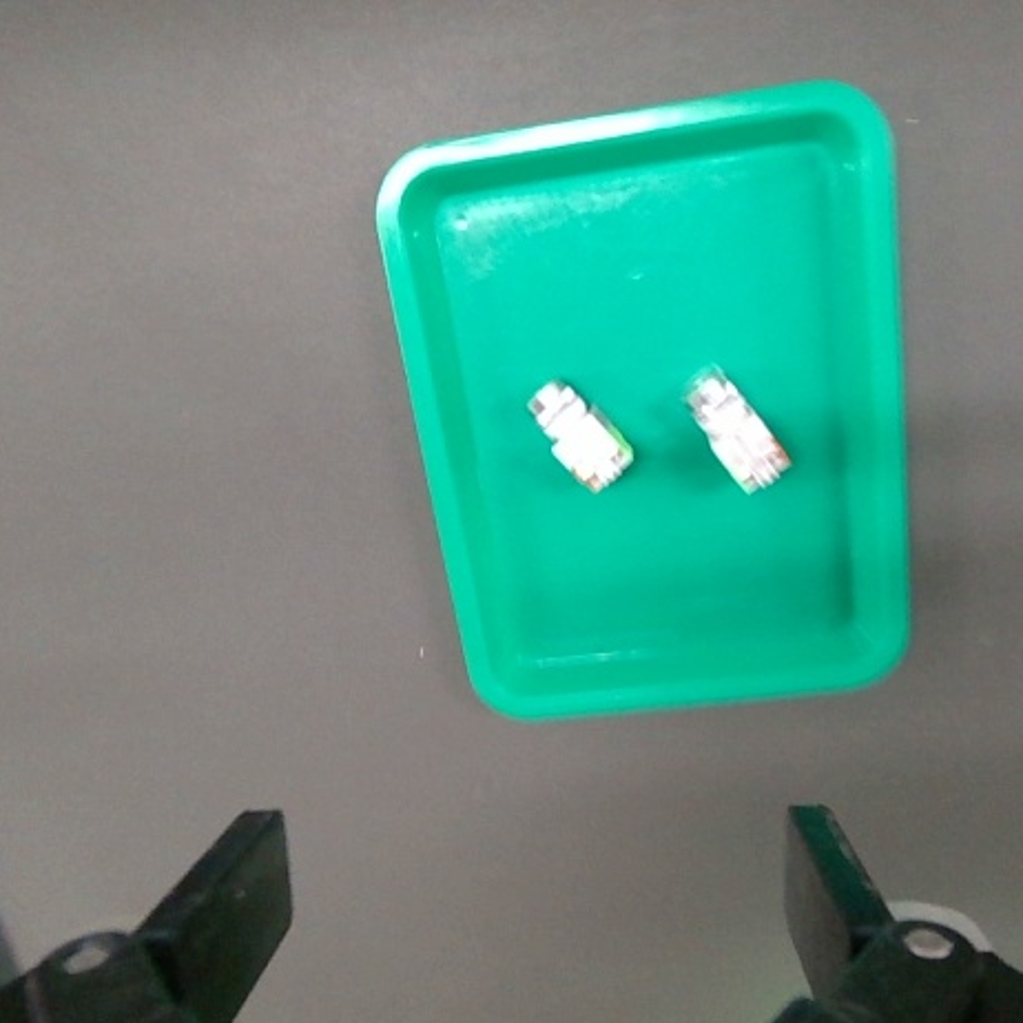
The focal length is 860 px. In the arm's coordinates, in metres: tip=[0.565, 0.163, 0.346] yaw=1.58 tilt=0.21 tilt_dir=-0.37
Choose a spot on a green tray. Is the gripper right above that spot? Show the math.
Green tray: pixel (614, 255)
Going straight down, the gripper lands at: (623, 473)
Offset right in the picture ≈ -0.003 m
Offset up in the picture ≈ 0.123 m
Picture right, in the arm's axes = (cos(yaw), sin(yaw)) = (cos(1.58), sin(1.58)) = (-0.009, 1.000)
Picture up, in the arm's axes = (-sin(yaw), cos(yaw)) = (-1.000, -0.009)
Move = offset right × picture right + offset up × picture up = -0.003 × (-0.009, 1.000) + 0.123 × (-1.000, -0.009) = (-0.123, -0.004) m
New position = tip + move = (0.565, 0.163) + (-0.123, -0.004) = (0.442, 0.159) m
Length of the move = √((-0.123)² + (-0.004)²) = 0.123 m
Lined up (within 0.02 m)? 0.123 ≥ 0.02, so no
